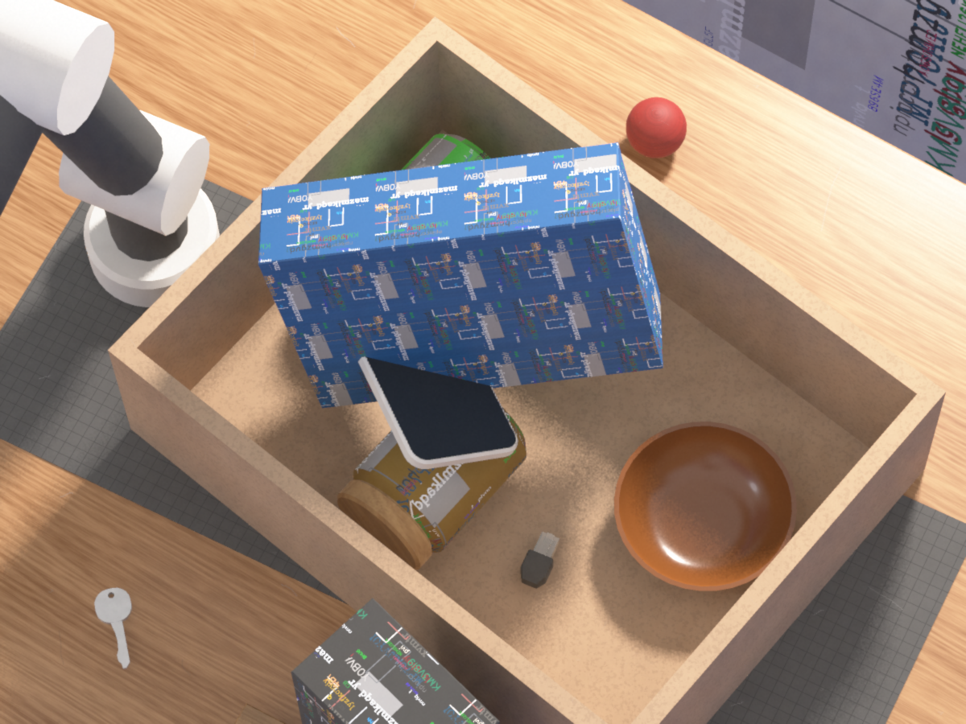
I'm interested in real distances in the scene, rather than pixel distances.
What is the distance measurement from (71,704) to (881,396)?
52.7cm

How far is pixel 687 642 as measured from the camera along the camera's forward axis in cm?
201.3

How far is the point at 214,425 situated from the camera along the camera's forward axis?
195.0cm

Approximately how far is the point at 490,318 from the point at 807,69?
2.354 ft

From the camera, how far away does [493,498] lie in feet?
6.739

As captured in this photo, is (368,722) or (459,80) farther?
(459,80)

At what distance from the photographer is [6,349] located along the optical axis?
82.89 inches

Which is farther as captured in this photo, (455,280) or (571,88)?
(571,88)

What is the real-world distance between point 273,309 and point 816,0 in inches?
23.22

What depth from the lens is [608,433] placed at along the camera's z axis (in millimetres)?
2071

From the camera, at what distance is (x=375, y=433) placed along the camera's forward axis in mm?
2073

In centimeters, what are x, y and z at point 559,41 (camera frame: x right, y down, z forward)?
(5.1, -21.4, 219.3)

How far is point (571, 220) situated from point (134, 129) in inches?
10.43

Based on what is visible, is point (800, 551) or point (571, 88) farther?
point (571, 88)

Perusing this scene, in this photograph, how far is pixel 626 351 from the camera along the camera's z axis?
6.462 feet

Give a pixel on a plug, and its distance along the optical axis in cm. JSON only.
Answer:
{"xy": [539, 561], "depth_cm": 202.2}

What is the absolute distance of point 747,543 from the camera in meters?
2.034

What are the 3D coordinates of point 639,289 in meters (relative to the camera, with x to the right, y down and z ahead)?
(0.091, -0.042, 1.917)

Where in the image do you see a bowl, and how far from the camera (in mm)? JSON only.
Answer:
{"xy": [704, 506], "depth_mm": 2045}
